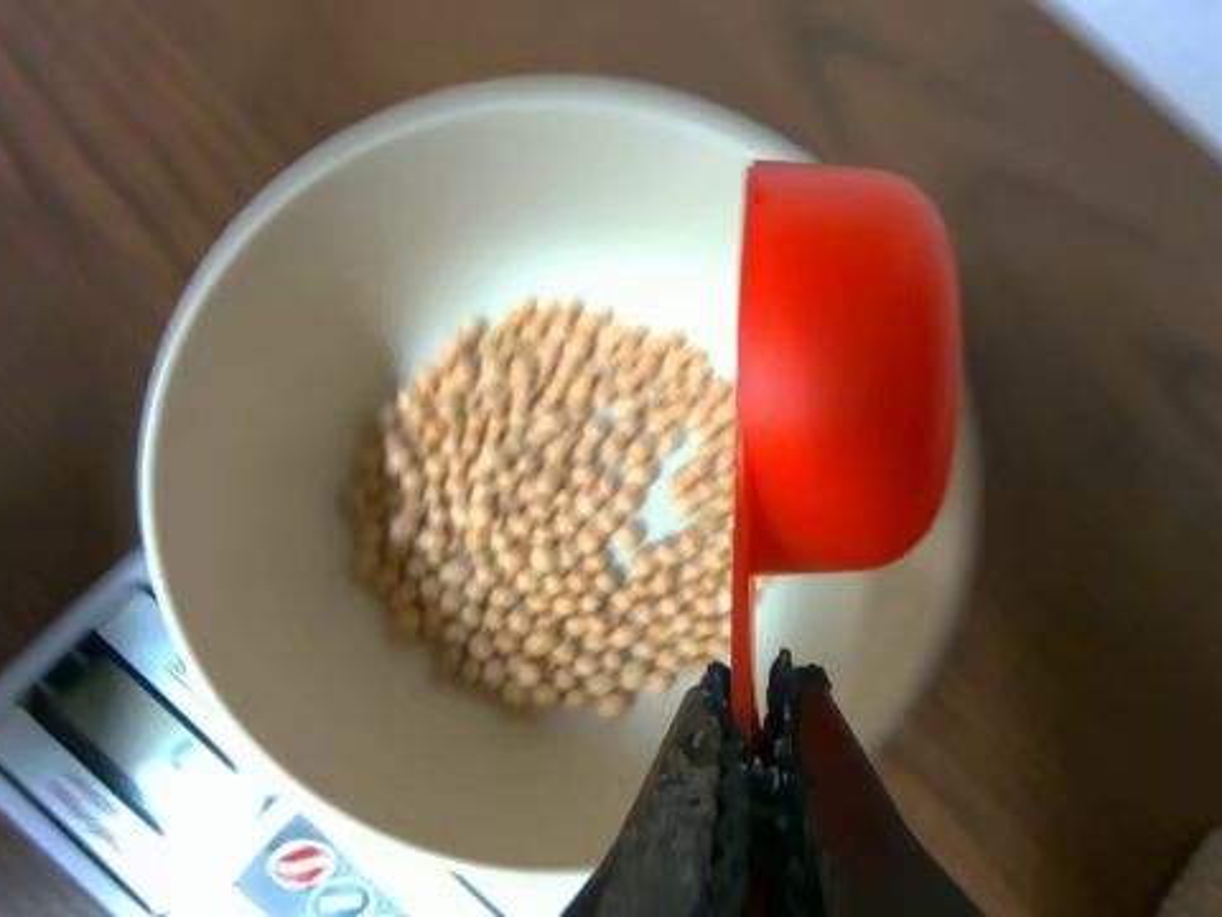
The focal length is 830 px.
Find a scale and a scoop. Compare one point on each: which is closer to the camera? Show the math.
Scale: at (92, 742), depth ≈ 21.3 cm
Scoop: at (851, 314), depth ≈ 9.4 cm
Depths: 9.4 < 21.3
Closer to the camera: scoop
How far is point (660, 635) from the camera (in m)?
0.224
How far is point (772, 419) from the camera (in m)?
0.093
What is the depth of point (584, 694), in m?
0.217
